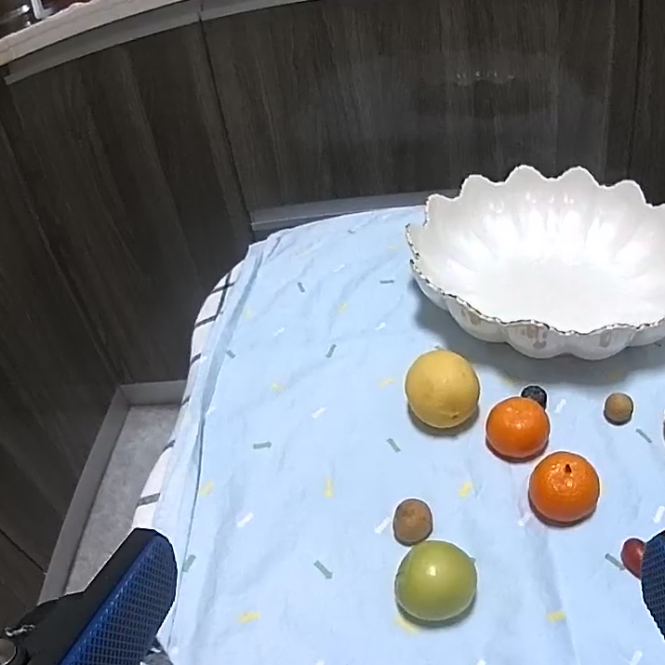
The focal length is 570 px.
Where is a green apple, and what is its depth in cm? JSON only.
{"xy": [439, 576], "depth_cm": 30.3}
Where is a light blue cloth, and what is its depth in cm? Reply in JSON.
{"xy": [304, 445], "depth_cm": 43.0}
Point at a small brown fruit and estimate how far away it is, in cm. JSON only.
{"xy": [413, 517], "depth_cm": 35.7}
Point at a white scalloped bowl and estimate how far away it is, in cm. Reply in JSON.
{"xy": [567, 265], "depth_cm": 57.1}
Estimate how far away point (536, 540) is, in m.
0.355
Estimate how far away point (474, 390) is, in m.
0.416
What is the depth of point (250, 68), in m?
0.674
